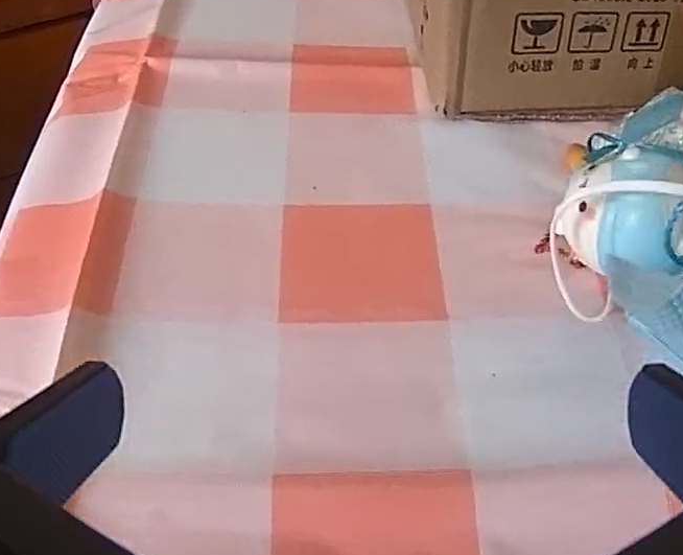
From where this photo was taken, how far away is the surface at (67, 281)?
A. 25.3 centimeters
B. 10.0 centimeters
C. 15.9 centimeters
A
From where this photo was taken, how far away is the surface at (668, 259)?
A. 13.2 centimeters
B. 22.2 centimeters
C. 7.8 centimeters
B
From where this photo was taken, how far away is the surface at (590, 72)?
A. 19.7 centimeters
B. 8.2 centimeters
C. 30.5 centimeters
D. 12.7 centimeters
C
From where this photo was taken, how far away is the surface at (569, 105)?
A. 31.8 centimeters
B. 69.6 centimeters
A
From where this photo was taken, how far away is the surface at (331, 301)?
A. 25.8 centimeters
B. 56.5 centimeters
A
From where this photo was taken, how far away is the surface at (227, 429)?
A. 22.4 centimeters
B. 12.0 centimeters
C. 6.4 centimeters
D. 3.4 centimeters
A
